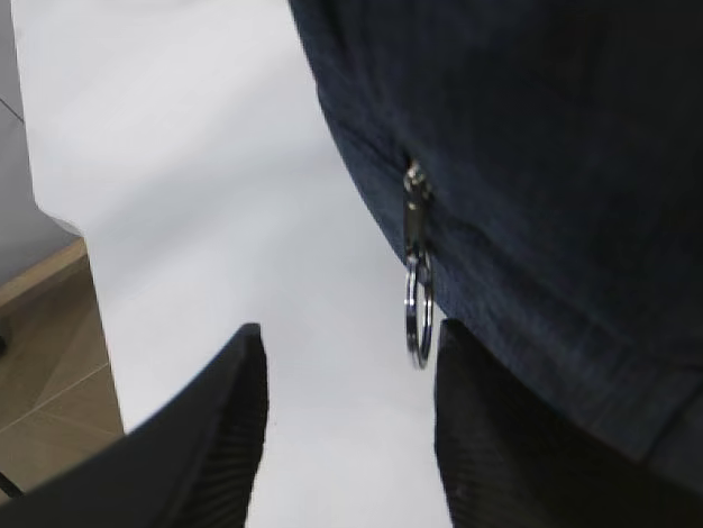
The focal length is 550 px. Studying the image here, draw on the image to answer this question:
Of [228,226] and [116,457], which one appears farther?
[228,226]

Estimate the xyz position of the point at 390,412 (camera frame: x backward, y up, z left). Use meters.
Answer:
(-0.195, -0.052, -0.014)

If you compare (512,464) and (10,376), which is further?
(10,376)

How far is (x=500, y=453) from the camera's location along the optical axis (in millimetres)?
74

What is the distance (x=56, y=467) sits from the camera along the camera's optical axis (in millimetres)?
1134

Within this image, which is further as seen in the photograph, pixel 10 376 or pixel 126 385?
pixel 10 376

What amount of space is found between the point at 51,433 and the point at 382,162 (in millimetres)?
1293

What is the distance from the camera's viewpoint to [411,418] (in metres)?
0.191

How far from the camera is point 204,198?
0.983ft

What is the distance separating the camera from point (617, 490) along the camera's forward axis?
64 mm

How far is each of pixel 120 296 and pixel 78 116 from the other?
0.199 m

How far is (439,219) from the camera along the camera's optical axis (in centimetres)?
11.6

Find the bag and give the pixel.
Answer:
(529,152)

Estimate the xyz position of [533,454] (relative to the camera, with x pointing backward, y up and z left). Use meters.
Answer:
(-0.072, -0.024, -0.023)

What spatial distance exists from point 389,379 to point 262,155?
157 mm

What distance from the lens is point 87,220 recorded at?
32.3cm

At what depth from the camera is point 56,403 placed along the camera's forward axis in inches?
47.97
